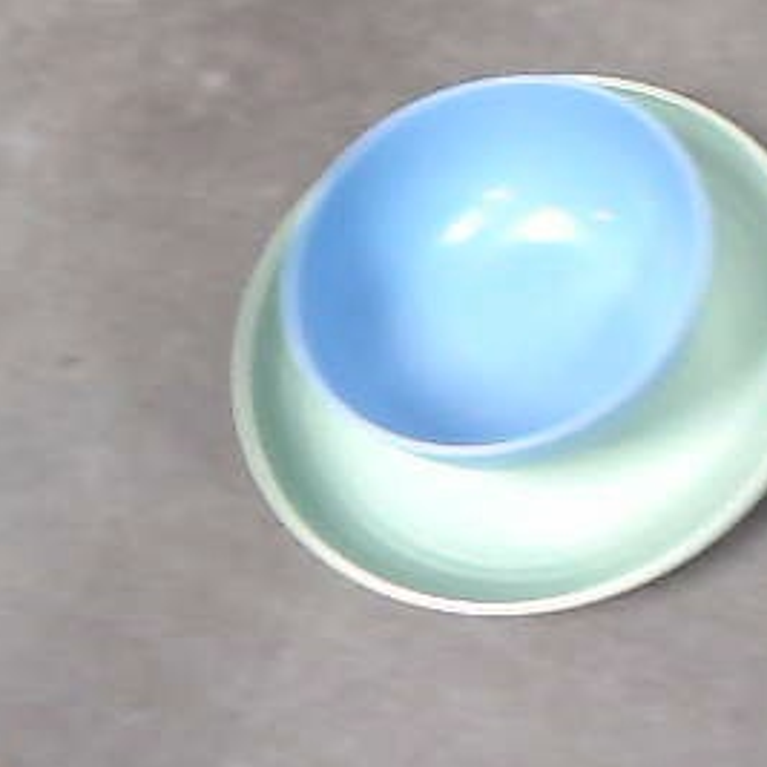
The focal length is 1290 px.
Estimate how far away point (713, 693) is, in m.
0.387
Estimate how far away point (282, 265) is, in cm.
46.0
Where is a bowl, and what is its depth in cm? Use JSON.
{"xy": [498, 268], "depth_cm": 46.2}
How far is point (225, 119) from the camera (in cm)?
52.7
